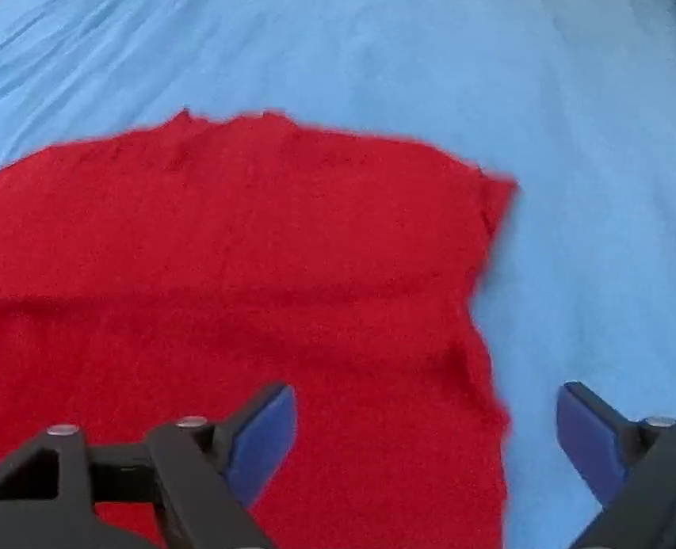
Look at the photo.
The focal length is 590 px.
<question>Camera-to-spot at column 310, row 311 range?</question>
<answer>about 308 mm</answer>
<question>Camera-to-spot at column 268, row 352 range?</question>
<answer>about 291 mm</answer>
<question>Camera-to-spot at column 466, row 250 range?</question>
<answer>about 326 mm</answer>
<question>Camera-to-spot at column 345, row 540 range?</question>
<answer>about 216 mm</answer>
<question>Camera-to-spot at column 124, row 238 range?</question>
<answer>about 377 mm</answer>
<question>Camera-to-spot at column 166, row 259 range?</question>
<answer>about 354 mm</answer>
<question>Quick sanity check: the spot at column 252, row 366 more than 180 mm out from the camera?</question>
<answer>yes</answer>
